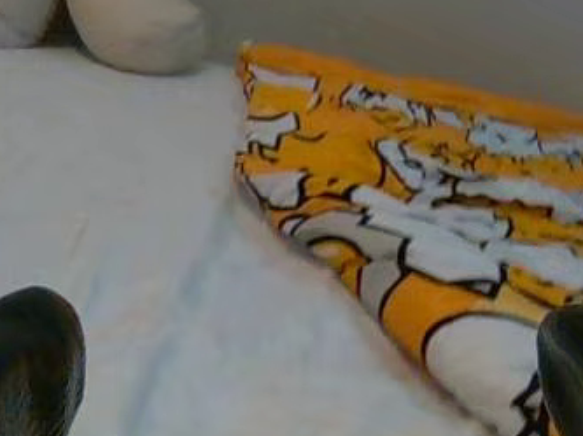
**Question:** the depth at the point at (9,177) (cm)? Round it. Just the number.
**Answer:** 61

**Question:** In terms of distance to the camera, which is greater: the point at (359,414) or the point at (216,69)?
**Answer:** point at (216,69)

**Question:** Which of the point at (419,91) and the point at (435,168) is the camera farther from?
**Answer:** point at (419,91)

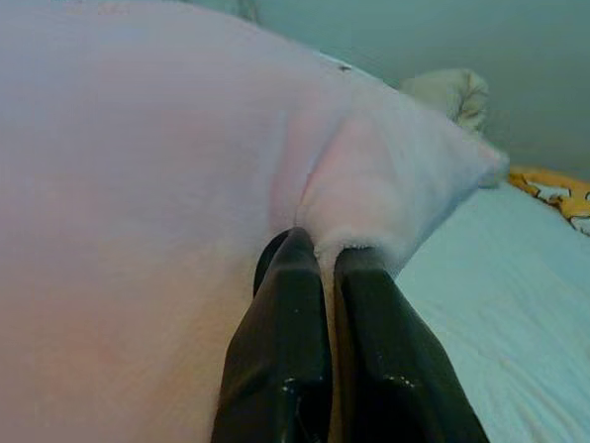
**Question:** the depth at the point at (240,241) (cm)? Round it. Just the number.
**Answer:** 11

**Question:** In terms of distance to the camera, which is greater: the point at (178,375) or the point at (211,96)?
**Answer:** point at (211,96)

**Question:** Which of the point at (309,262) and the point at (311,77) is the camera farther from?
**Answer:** point at (311,77)

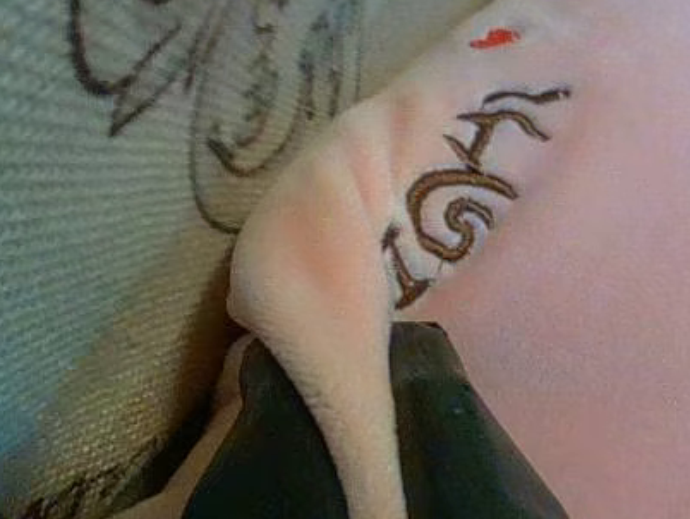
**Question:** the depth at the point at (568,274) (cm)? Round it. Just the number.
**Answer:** 10

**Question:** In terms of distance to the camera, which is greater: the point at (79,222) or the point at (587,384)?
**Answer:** point at (587,384)

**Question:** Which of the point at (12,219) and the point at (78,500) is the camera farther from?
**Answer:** point at (78,500)

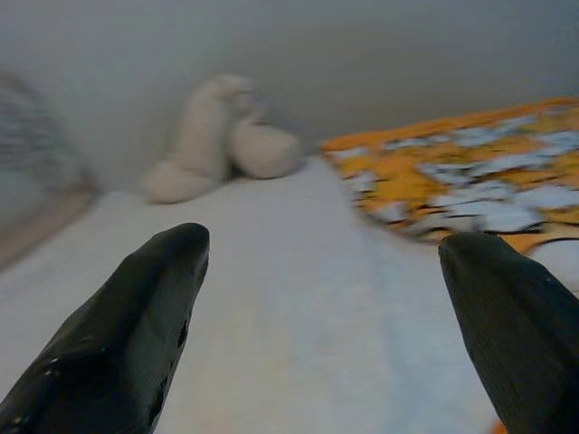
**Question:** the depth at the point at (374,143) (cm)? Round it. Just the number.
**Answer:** 102

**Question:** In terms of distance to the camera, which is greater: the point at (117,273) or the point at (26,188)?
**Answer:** point at (26,188)

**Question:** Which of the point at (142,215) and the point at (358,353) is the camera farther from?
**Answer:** point at (142,215)

